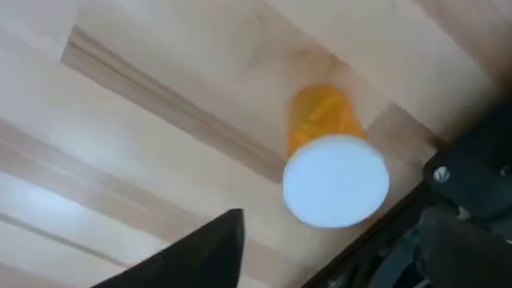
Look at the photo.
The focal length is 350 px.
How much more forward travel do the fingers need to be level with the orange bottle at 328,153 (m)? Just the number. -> 0.041
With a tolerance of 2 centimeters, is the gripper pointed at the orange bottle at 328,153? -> Yes.
